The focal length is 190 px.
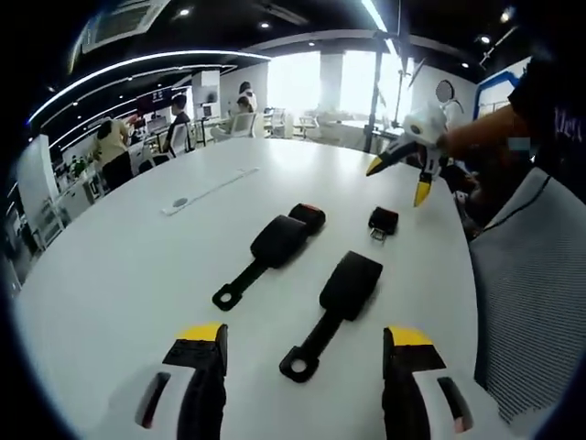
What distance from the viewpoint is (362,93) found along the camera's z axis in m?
2.65

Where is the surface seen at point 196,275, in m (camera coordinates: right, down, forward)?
(-0.138, 0.052, 0.219)

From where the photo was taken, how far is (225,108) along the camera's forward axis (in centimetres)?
347.0

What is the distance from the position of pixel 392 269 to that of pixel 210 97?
14.698 ft

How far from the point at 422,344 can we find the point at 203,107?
4106mm

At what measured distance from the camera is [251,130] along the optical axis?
227.6 cm

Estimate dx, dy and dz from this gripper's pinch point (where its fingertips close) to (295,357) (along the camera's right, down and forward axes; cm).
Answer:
(-1.1, 5.1, 3.2)

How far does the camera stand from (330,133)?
2798mm

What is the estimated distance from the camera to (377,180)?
0.48 meters

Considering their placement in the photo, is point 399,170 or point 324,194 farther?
point 399,170

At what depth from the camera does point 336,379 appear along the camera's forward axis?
0.444 feet

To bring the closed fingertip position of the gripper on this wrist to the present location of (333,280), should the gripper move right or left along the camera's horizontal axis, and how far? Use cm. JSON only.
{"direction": "right", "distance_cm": 2.8}

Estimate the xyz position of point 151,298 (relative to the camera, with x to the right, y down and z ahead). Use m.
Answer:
(-0.193, 0.081, 0.181)

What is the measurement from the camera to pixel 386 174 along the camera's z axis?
0.53m

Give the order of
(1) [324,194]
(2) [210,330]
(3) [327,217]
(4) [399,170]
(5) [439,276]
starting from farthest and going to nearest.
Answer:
(4) [399,170], (1) [324,194], (3) [327,217], (5) [439,276], (2) [210,330]

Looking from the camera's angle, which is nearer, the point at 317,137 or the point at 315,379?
the point at 315,379

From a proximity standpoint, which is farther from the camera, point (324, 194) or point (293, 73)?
point (293, 73)

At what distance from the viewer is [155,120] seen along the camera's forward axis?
6.805ft

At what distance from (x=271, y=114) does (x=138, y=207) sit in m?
3.84

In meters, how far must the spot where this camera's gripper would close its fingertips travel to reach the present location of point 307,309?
0.08

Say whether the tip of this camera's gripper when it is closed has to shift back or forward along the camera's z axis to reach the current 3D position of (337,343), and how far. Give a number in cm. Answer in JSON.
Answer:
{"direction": "forward", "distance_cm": 5.0}

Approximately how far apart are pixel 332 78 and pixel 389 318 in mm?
4039

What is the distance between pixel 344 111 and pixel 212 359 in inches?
149.65

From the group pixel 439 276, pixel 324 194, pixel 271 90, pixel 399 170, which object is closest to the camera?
pixel 439 276

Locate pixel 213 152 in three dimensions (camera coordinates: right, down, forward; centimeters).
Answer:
(-38.3, -35.2, 71.4)

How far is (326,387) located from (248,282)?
0.14 metres

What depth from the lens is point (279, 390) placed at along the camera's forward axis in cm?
12.6
